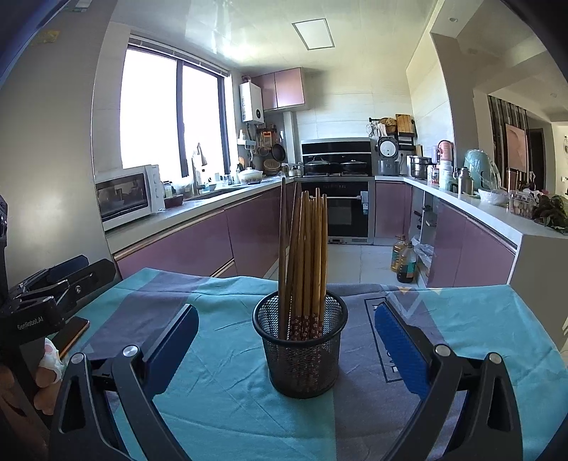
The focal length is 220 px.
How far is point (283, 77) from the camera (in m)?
2.126
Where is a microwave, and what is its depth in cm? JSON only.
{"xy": [129, 194], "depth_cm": 75.9}
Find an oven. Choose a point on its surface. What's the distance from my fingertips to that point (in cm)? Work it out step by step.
Where the fingertips would meet: at (287, 306), depth ~ 12.9 cm
Oven: at (350, 194), depth ~ 220.4 cm
Forward = object depth - fingertip depth = 220.4 - 12.9 = 207.5 cm
Right of the fingertips ~ 68.5 cm
Down from the fingertips ~ -58.1 cm
Straight-line distance = sqrt(forward**2 + right**2 + down**2) = sqrt(207.5**2 + 68.5**2 + (-58.1)**2) = 226.1 cm
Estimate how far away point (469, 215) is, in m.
0.669
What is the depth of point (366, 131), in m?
2.332
